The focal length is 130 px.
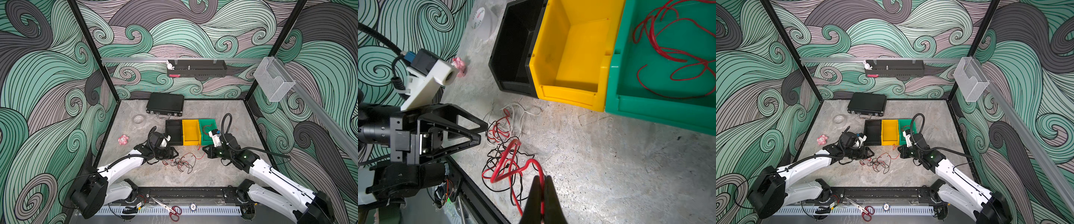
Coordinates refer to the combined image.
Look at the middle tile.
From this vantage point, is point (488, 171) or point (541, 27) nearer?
point (541, 27)

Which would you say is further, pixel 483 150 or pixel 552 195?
pixel 483 150

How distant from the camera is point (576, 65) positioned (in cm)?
24.7

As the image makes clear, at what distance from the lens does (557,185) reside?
0.735ft

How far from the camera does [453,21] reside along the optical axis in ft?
1.949

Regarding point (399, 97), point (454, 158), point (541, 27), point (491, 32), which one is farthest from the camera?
point (399, 97)

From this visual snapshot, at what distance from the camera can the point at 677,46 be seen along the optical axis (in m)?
0.172

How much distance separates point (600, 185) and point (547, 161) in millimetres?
95

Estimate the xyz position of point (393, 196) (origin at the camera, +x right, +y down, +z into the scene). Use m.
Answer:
(-0.344, 0.187, 0.291)

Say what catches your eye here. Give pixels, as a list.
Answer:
- red cable [511, 153]

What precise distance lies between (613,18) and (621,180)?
20.2 cm

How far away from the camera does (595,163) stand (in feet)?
0.657

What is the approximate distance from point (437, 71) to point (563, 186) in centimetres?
26.1

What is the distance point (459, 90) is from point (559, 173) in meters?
0.476

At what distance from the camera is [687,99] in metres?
0.158

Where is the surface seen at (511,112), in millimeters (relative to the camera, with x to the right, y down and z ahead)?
(-78, 4, 320)

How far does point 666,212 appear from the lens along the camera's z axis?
0.151 m

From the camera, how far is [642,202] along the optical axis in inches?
6.42
